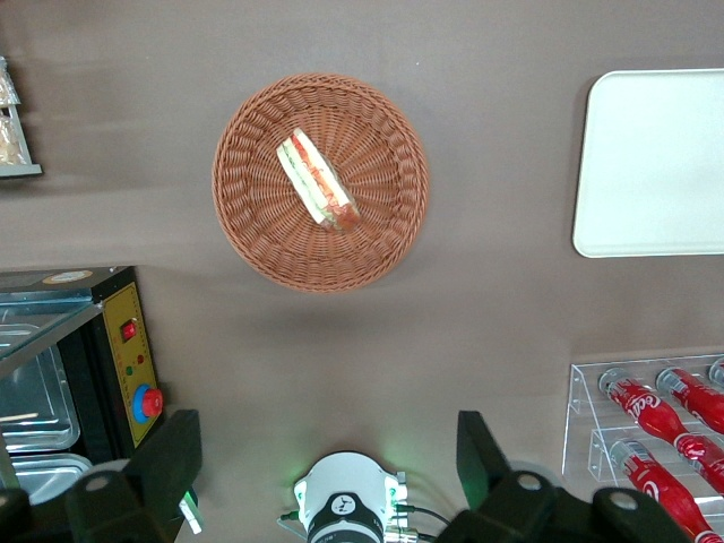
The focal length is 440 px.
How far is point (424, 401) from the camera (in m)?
0.753
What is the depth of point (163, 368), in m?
0.726
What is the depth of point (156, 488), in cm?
11.7
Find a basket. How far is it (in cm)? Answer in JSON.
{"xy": [355, 127], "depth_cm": 60.9}
